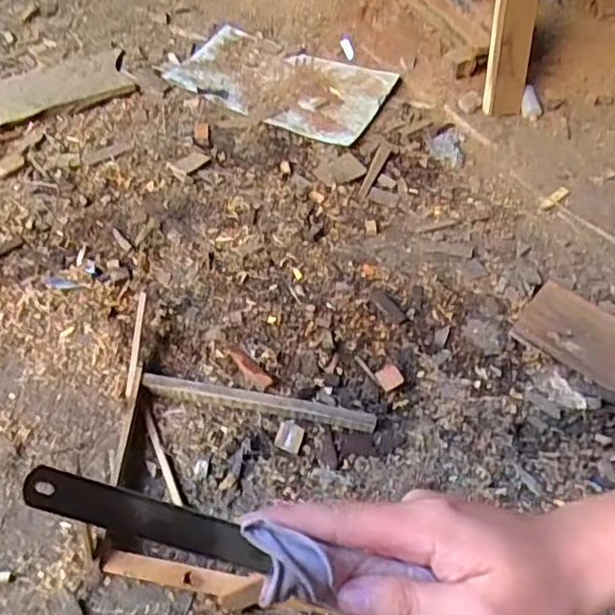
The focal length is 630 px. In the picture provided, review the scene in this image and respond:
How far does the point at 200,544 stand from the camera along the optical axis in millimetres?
289

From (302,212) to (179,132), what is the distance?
1.337 ft

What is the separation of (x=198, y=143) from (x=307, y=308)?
1.861 ft

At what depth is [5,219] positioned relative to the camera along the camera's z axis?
1.308 metres

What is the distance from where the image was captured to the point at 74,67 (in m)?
1.687

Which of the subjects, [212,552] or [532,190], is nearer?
[212,552]

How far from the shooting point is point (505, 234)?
1.386 meters

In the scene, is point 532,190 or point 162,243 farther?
point 532,190

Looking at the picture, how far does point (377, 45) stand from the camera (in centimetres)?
180.5

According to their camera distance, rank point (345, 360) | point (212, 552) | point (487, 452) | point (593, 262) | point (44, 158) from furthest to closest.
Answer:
point (44, 158) > point (593, 262) > point (345, 360) > point (487, 452) > point (212, 552)

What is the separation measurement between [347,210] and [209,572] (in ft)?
2.730

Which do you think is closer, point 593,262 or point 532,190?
point 593,262

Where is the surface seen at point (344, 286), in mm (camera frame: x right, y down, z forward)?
(75, -43, 1261)

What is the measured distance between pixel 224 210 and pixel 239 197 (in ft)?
0.174

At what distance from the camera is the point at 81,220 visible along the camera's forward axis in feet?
4.375

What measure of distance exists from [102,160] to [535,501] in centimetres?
115.7

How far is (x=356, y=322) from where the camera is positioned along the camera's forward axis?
1.212 m

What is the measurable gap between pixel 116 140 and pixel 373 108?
65.7cm

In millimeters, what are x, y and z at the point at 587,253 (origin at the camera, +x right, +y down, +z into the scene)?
(589, -113, 1321)

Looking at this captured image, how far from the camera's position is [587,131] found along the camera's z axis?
1.601 meters

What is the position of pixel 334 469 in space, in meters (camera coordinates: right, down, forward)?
(0.044, 0.264, 1.021)

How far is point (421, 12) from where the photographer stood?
1.859 m

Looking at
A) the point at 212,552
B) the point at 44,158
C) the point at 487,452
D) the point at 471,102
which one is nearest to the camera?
the point at 212,552
